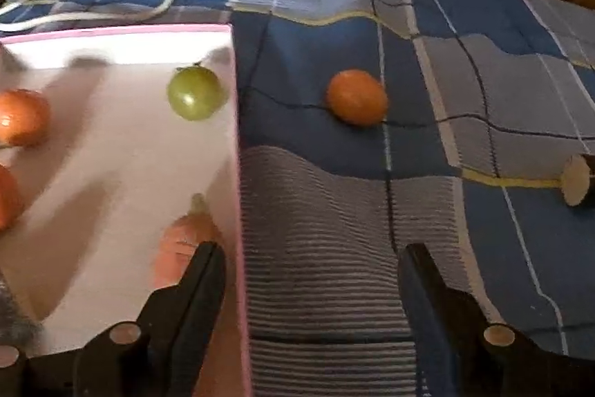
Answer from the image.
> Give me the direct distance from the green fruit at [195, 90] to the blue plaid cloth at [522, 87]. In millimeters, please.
257mm
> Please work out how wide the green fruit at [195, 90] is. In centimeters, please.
3.2cm
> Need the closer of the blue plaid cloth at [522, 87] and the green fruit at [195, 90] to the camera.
the green fruit
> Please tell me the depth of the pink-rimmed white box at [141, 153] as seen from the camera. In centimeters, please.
23.0cm
